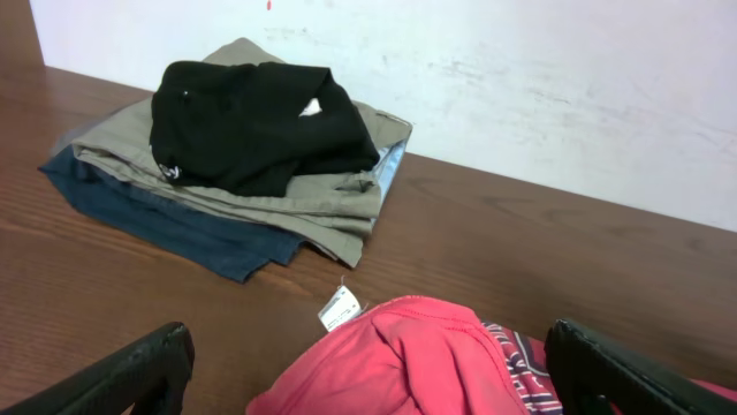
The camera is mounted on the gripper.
the red fabric at 410,361 relative to gripper: 1.0 in to the right, 4.7 in down, 3.9 in forward
forward gap from the fingertips along the tool axis to the white neck tag at 341,310: 6.7 in
measured fingertip distance to the cloth at 232,247: 10.2 in
lateral correction for the white neck tag at 341,310: Left
